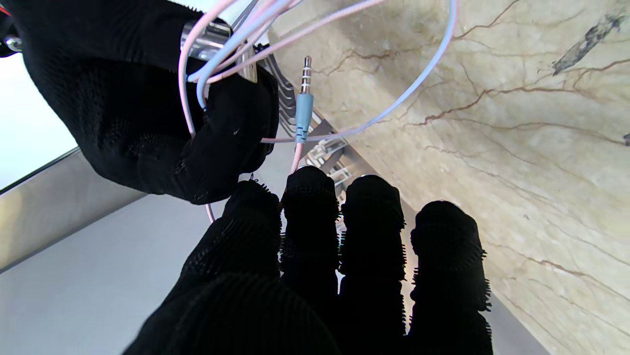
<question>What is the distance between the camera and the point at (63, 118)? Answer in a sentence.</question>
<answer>Looking through the camera, the point at (63, 118) is about 11.6 centimetres away.</answer>
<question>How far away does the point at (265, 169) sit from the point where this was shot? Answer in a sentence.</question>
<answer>The range from the camera to the point at (265, 169) is 70.0 centimetres.</answer>
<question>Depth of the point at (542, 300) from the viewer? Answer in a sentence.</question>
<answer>The z-distance from the camera to the point at (542, 300) is 29.1 centimetres.</answer>
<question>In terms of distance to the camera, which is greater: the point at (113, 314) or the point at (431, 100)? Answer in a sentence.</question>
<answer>In this photo, of the point at (113, 314) and the point at (431, 100), the more distant one is the point at (113, 314).</answer>
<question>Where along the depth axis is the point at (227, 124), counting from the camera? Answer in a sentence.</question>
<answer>The picture puts the point at (227, 124) at a depth of 9.2 centimetres.</answer>
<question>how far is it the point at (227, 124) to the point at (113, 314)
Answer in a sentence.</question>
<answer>The vector from the point at (227, 124) to the point at (113, 314) has a length of 64.8 centimetres.</answer>
